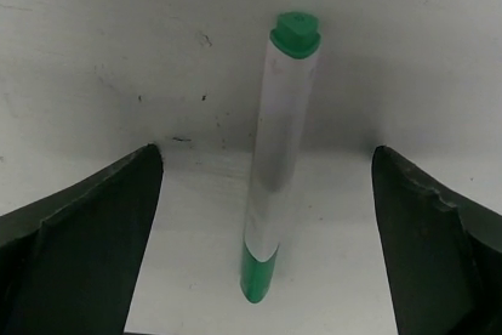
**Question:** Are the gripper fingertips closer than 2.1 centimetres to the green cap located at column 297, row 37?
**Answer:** Nope.

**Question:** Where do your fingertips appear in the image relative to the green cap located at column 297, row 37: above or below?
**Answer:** Below.

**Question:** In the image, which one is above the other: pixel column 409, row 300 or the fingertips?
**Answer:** The fingertips.

